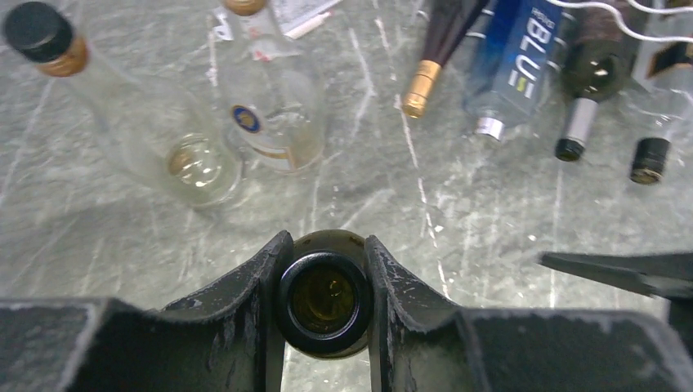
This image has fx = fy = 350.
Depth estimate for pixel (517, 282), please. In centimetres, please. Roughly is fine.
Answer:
The depth is 40 cm.
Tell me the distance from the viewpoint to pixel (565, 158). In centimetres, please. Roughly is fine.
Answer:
Its depth is about 40 cm.
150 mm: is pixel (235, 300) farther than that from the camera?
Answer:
No.
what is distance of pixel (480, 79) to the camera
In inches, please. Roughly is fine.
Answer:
Around 16 in.
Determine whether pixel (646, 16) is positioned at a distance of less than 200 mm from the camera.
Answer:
No.
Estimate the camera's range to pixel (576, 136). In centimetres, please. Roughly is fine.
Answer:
Close to 39 cm.
